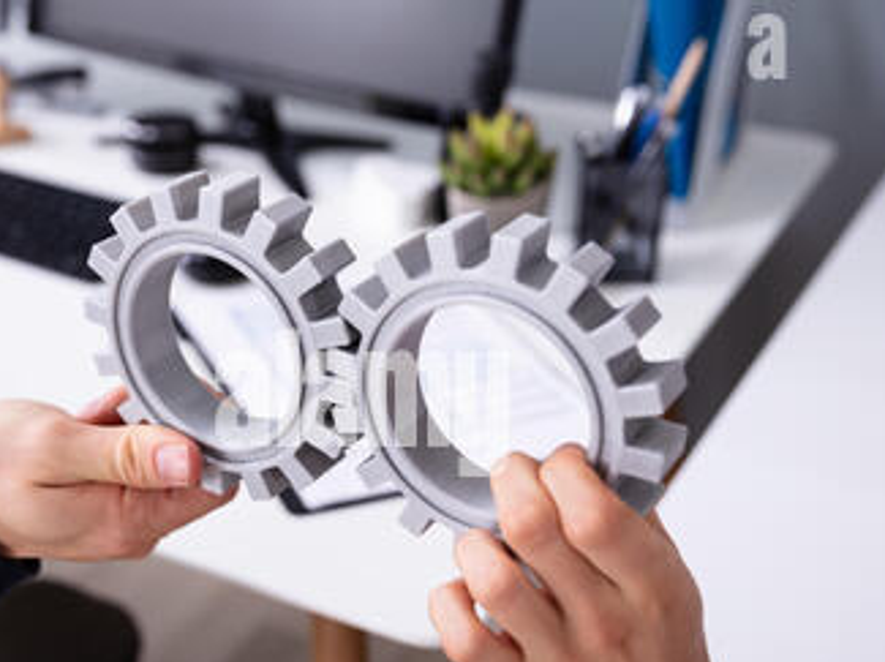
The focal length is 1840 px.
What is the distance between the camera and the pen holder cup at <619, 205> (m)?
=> Approximately 1.404 m.
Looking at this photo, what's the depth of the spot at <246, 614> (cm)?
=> Approximately 190.6 cm.
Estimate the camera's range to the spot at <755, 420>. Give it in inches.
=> Approximately 47.4 in.
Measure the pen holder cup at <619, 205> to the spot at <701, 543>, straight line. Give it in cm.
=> Approximately 38.4 cm.
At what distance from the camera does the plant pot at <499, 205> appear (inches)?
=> Approximately 55.2 in.
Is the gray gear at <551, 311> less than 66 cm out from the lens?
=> No.
